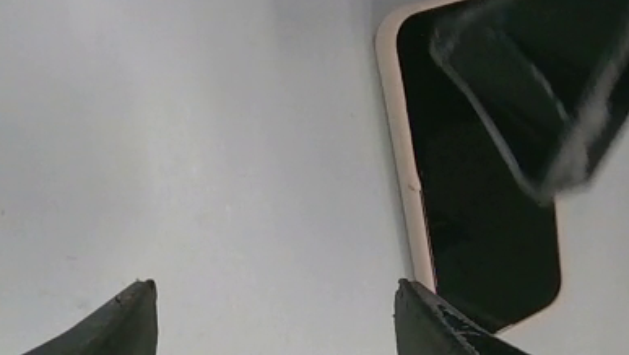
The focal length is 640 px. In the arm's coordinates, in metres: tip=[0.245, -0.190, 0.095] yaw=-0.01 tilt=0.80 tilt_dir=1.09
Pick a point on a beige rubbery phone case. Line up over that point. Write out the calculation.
Beige rubbery phone case: at (410, 183)
Where the gripper would land: (174, 223)
Error right in the image ~ 0.097 m
Error up in the image ~ 0.008 m
Image right, in the arm's axes = (cos(yaw), sin(yaw)) = (cos(-0.01), sin(-0.01)) = (1.000, -0.010)
Image up, in the arm's axes = (-sin(yaw), cos(yaw)) = (0.010, 1.000)
Move = error right * image right + error up * image up = 0.097 * (1.000, -0.010) + 0.008 * (0.010, 1.000) = (0.097, 0.007) m
Goal = tip + move = (0.245, -0.190) + (0.097, 0.007) = (0.342, -0.183) m
Length of the move = sqrt(0.097**2 + 0.007**2) = 0.097 m
Already lined up (within 0.02 m)? 0.097 >= 0.02, so no
